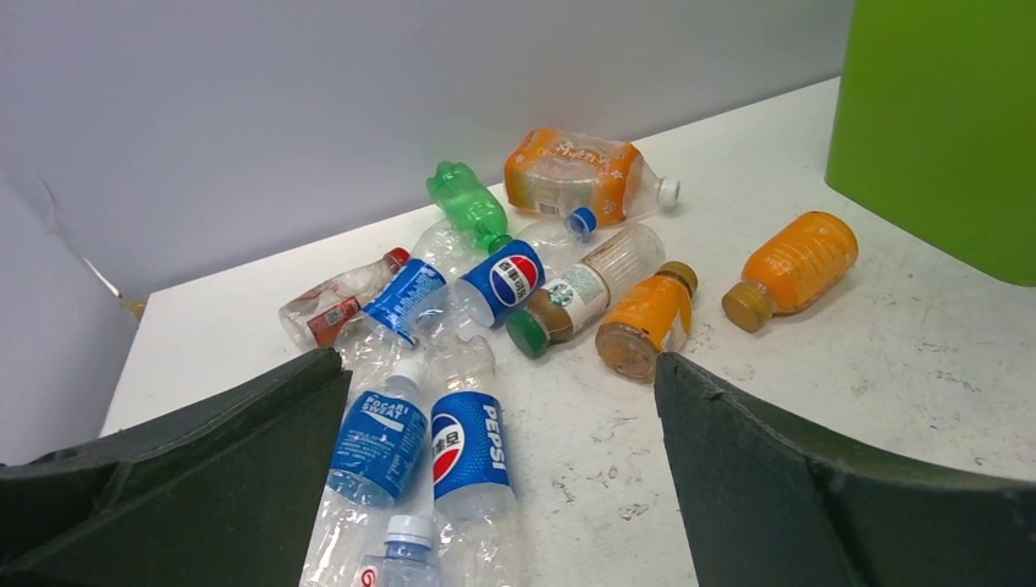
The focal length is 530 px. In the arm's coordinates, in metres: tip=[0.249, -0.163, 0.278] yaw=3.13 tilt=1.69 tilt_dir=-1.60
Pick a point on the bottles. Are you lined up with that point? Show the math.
Bottles: pixel (470, 446)
Going straight down, the gripper lands: below the image
Gap right in the image ≈ -0.065 m
Gap up in the image ≈ 0.104 m
Image right, in the arm's axes = (cos(yaw), sin(yaw)) = (cos(3.13), sin(3.13)) = (-1.000, 0.012)
Image up, in the arm's axes = (-sin(yaw), cos(yaw)) = (-0.012, -1.000)
Move = gap right × image right + gap up × image up = -0.065 × (-1.000, 0.012) + 0.104 × (-0.012, -1.000) = (0.064, -0.105) m
Target = tip + move = (0.249, -0.163) + (0.064, -0.105) = (0.313, -0.268) m
Length of the move = √(0.064² + (-0.105)²) = 0.123 m
Lined up (within 0.02 m)? 0.123 ≥ 0.02, so no
